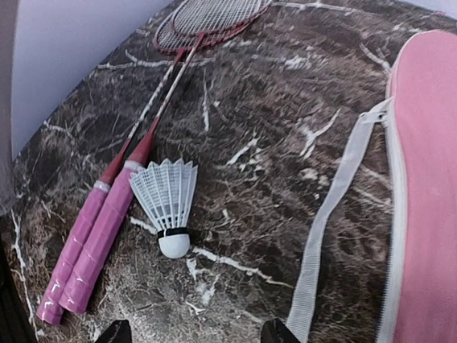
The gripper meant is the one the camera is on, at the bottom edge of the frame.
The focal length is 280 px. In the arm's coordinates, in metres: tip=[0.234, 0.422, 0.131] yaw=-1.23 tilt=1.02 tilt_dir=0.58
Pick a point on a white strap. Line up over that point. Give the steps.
White strap: pixel (298, 322)
Where the gripper would land: (253, 335)
Error right in the picture ~ 0.034 m
Error up in the picture ~ 0.006 m
Picture right, in the arm's axes = (cos(yaw), sin(yaw)) = (cos(-1.23), sin(-1.23)) = (0.334, -0.942)
Picture up, in the arm's axes = (-sin(yaw), cos(yaw)) = (0.942, 0.334)
Move = error right * picture right + error up * picture up = 0.034 * (0.334, -0.942) + 0.006 * (0.942, 0.334) = (0.017, -0.030) m
Target = tip + move = (0.234, 0.422) + (0.017, -0.030) = (0.251, 0.392) m
Length of the move = sqrt(0.017**2 + (-0.030)**2) = 0.034 m
Lined up before moving (within 0.02 m)? 0.034 >= 0.02, so no
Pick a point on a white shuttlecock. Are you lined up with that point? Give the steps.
White shuttlecock: pixel (162, 187)
Where the gripper would land: (253, 335)
Error right in the picture ~ -0.057 m
Error up in the picture ~ 0.117 m
Picture right, in the arm's axes = (cos(yaw), sin(yaw)) = (cos(-1.23), sin(-1.23)) = (0.334, -0.942)
Picture up, in the arm's axes = (-sin(yaw), cos(yaw)) = (0.942, 0.334)
Move = error right * picture right + error up * picture up = -0.057 * (0.334, -0.942) + 0.117 * (0.942, 0.334) = (0.091, 0.093) m
Target = tip + move = (0.234, 0.422) + (0.091, 0.093) = (0.325, 0.515) m
Length of the move = sqrt(0.091**2 + 0.093**2) = 0.130 m
Lined up (within 0.02 m)? 0.130 >= 0.02, so no
